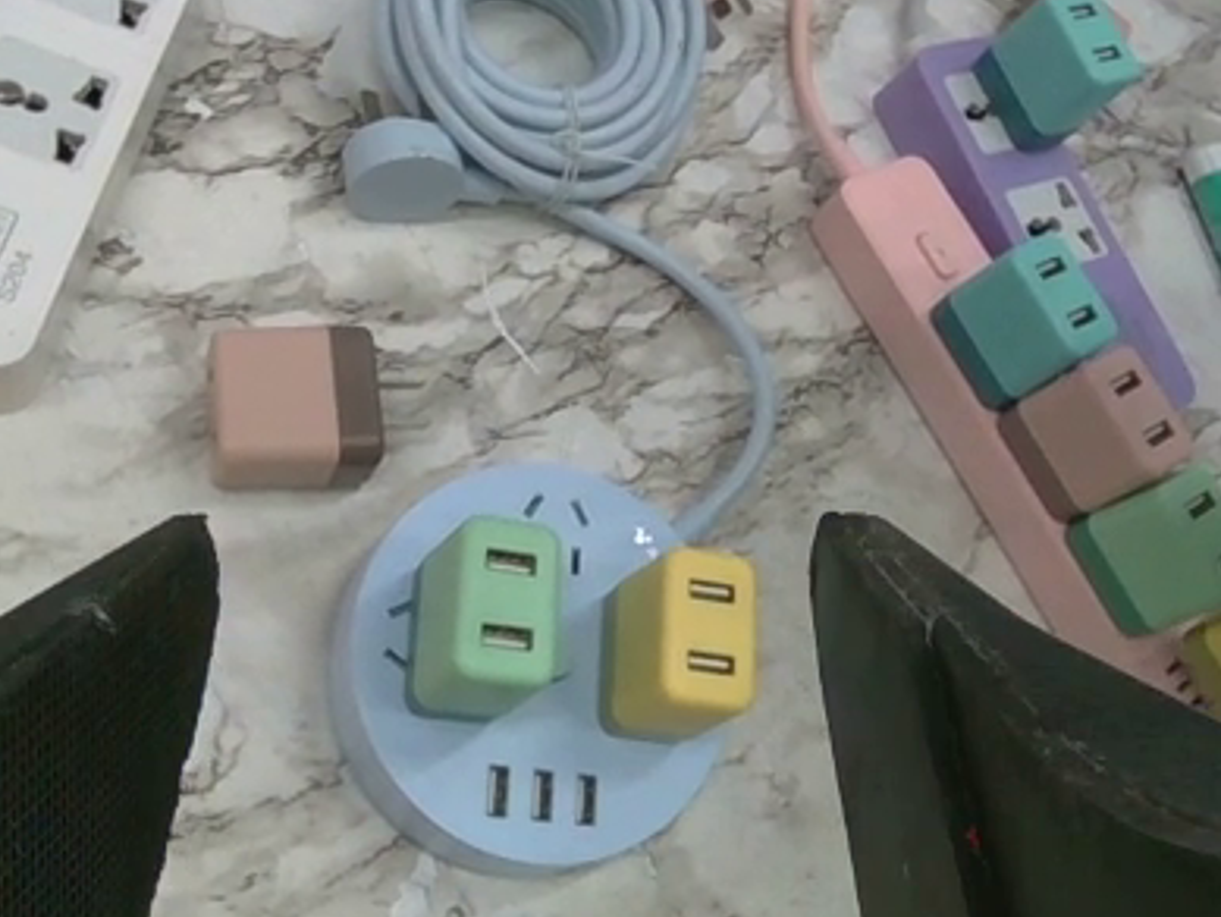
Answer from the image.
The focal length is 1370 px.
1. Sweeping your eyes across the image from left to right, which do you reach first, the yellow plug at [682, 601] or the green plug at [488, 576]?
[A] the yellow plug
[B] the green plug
[B] the green plug
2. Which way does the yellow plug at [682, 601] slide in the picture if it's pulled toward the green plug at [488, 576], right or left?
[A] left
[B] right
[A] left
